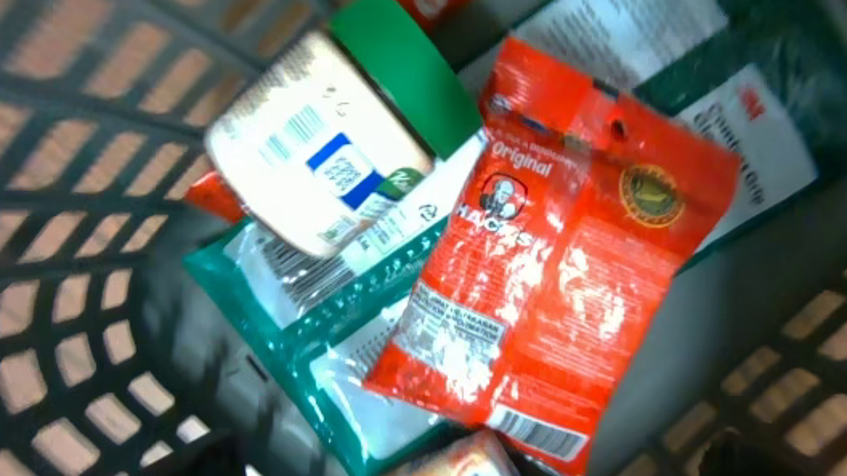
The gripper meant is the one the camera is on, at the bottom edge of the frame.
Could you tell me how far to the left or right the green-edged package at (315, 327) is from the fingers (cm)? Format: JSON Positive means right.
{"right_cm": -7.1}

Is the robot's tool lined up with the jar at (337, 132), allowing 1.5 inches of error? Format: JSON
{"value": false}

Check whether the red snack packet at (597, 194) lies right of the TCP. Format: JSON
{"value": true}

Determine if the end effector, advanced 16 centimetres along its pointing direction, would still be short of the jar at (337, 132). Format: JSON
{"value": false}

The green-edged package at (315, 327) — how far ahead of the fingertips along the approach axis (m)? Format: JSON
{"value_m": 0.137}

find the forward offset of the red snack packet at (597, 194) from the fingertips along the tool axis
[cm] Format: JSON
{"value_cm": 12.6}

